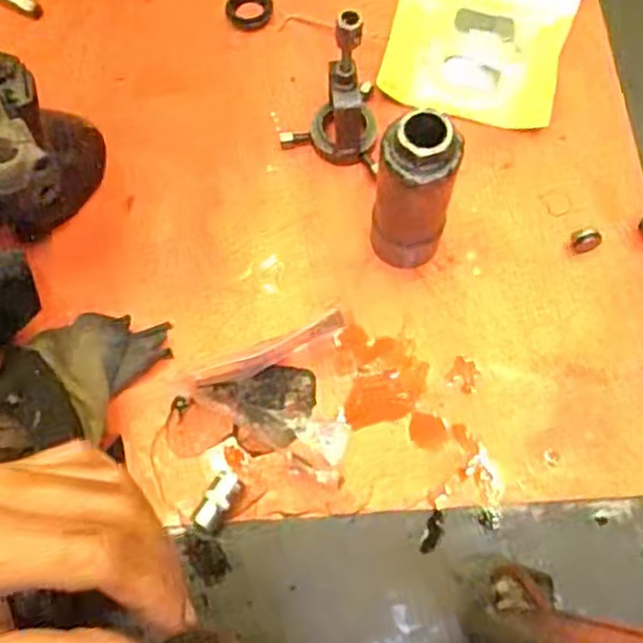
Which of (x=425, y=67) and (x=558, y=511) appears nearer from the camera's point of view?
(x=558, y=511)

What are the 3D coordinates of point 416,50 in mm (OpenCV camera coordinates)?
(82, -237, 634)

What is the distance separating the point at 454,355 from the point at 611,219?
0.171 m

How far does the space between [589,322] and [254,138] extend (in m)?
0.303

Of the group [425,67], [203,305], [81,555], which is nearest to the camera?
[81,555]

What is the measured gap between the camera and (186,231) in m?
0.587

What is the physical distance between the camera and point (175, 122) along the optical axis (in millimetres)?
631

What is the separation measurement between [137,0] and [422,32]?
0.260 meters

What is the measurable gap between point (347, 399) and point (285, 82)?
279 millimetres

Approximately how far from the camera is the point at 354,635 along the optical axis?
1.605 ft

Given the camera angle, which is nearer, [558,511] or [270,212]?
[558,511]

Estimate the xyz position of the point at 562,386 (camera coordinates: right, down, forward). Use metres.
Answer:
(0.174, 0.047, 0.536)

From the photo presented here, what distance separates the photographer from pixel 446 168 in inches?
17.50

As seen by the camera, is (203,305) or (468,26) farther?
(468,26)

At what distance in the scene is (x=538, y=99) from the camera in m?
0.614

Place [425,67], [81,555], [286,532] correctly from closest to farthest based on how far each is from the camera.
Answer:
[81,555]
[286,532]
[425,67]

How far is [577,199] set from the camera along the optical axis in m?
0.586

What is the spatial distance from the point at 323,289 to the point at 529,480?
20.2 cm

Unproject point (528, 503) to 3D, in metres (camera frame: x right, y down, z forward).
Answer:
(0.142, 0.124, 0.512)

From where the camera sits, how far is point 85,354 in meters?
0.518

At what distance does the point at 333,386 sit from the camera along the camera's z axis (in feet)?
1.782

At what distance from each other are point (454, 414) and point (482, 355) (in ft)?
0.160

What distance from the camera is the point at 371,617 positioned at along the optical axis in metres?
0.492
